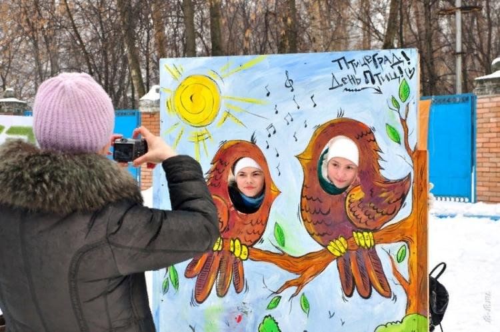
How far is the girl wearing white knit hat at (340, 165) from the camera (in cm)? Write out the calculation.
Opposite edges: (340, 135), (340, 189)
Physical size: about 24.1 cm
Size in the image = 189 - 135 = 54 px
Focal length: about 510 px
Depth = focal length * physical size / size in the image = 510 * 24.1 / 54 = 227.6 cm
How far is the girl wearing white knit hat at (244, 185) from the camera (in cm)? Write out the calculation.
Opposite edges: (248, 157), (245, 213)
Physical size: about 27.0 cm
Size in the image = sqrt((248 - 245)^2 + (213 - 157)^2) = 56 px
Depth = focal length * physical size / size in the image = 510 * 27.0 / 56 = 245.9 cm
